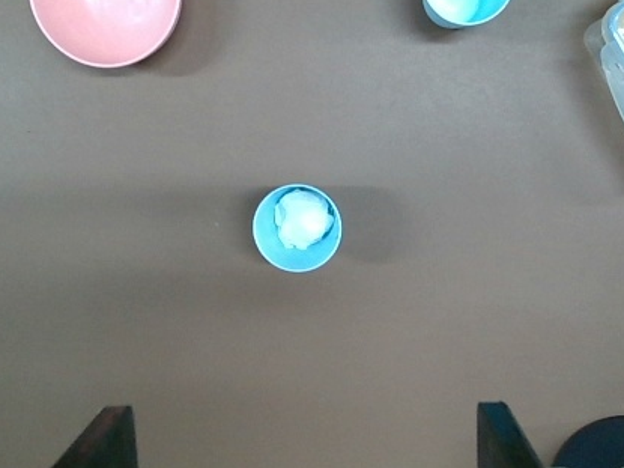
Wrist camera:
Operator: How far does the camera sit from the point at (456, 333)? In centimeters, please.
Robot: 59.1 cm
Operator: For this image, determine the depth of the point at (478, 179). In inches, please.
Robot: 22.1 in
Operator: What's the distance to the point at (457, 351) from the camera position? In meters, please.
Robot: 0.594 m
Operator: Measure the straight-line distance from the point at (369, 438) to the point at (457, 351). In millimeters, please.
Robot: 132 mm
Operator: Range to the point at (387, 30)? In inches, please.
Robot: 21.3 in
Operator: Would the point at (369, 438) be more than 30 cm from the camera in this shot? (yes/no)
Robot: yes
